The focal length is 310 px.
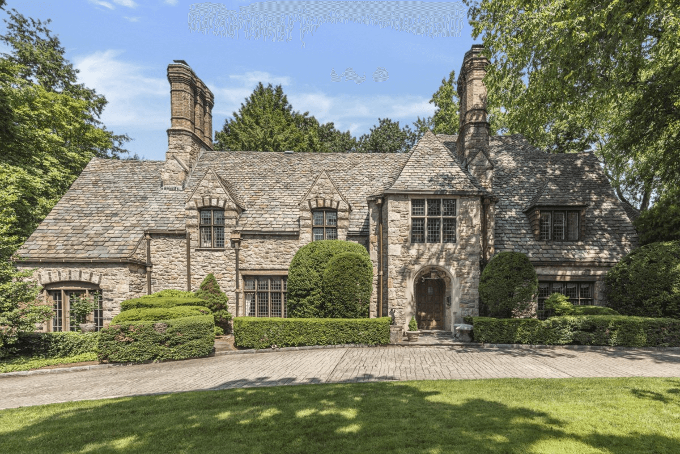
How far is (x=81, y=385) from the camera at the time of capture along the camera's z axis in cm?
926

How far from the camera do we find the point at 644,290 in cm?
1415

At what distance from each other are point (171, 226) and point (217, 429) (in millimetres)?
14324

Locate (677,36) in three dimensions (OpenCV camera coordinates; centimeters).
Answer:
(1116, -631, 1034)

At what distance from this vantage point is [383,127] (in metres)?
37.1

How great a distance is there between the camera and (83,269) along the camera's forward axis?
50.8ft

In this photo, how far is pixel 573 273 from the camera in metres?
16.5

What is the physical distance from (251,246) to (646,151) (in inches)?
971

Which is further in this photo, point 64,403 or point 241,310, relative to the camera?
point 241,310

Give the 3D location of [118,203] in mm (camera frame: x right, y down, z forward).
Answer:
(-13357, -1416, 18812)

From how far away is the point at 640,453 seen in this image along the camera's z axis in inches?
193

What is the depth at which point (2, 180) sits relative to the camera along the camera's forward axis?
13305 millimetres

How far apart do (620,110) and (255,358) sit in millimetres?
24180

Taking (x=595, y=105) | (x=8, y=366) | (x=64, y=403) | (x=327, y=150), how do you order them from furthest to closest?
(x=327, y=150)
(x=595, y=105)
(x=8, y=366)
(x=64, y=403)

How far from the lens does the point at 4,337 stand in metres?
11.3

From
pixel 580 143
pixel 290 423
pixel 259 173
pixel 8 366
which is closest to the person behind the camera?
pixel 290 423

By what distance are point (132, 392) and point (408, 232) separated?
1247 centimetres

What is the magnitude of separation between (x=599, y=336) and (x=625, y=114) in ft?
52.1

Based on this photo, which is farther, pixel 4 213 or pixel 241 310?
pixel 241 310

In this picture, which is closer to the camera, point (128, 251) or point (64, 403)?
point (64, 403)

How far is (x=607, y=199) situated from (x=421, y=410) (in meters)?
19.7

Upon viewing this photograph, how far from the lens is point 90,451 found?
5.19 metres

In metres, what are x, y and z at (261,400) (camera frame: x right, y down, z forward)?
(-1.82, 4.01, 7.24)
